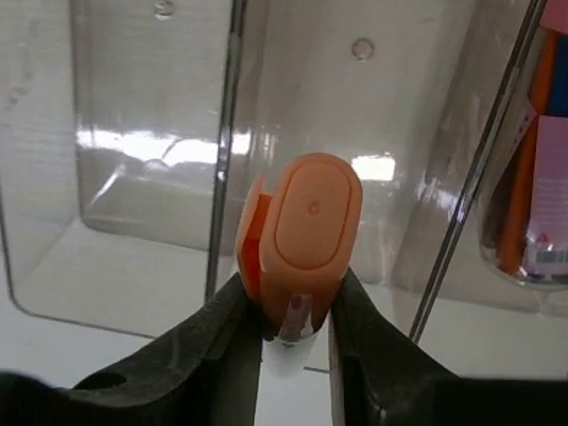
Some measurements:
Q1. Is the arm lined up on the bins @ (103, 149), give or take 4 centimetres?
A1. No.

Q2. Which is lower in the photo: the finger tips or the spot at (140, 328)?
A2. The spot at (140, 328).

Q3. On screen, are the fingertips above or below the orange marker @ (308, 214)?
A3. Below.

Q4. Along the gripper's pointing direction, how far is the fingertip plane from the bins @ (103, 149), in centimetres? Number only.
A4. 9.9

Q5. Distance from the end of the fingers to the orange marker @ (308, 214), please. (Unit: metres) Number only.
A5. 0.038

